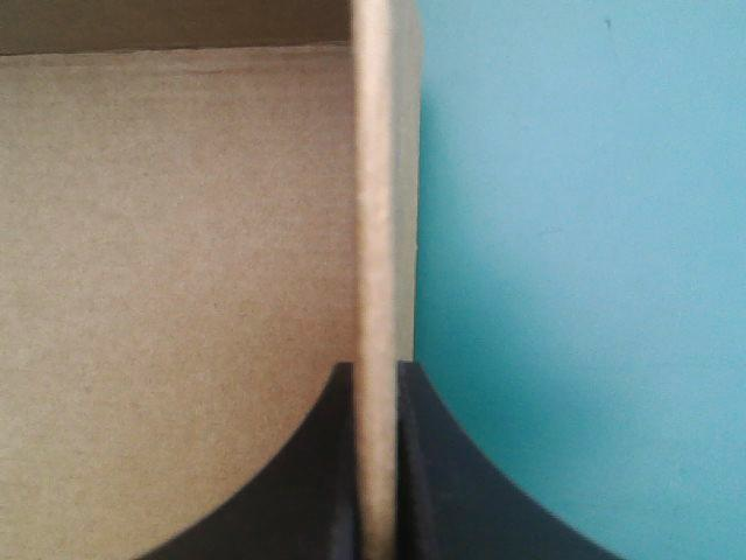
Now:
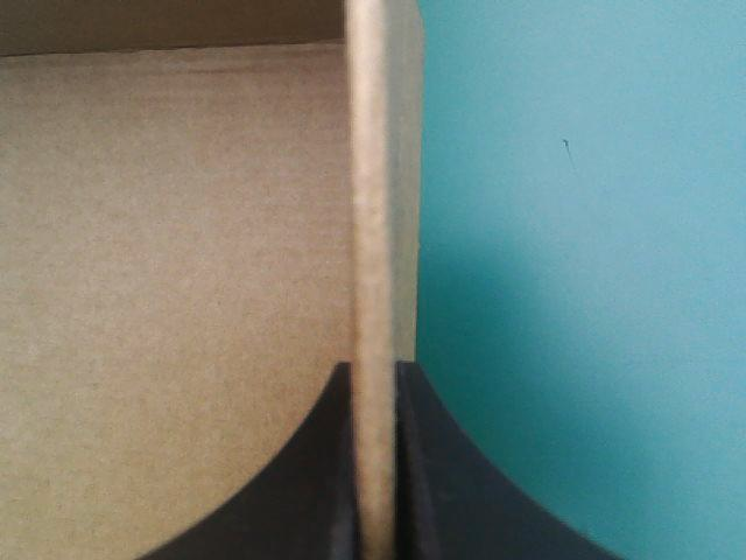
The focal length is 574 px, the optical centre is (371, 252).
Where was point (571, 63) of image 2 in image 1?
out of view
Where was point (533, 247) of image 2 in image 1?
[542, 194]
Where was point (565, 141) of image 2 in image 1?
[601, 38]
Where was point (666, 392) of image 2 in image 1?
[710, 413]
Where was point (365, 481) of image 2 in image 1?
moved
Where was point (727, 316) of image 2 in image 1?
out of view
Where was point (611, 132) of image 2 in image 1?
[669, 30]
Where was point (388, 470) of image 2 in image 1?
moved
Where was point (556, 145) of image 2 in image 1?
[588, 42]
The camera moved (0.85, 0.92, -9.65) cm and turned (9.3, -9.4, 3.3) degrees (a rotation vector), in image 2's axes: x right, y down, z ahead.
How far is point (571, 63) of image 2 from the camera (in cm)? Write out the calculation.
Same point in image 1: out of view, so can't triangulate
Depth ≈ 28.8 cm
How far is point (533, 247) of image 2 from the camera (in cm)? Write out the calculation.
Same point in image 1: (542, 194)
Lens distortion: small
Without the rotation = (542, 194) rotated by (-9.3, 9.4, -3.3) degrees = (649, 274)
Shift in x = 649 - 533 = 116 px
Pixels from centre = 649 - 371 = 278 px
Depth = (focal length × move right - pixels from centre × move ahead) / shift = (574 × 0.85 - 278 × (-9.65)) / 116 = (487.9 - (-2682.7)) / 116 = 3170.6 / 116 = 27.3 cm
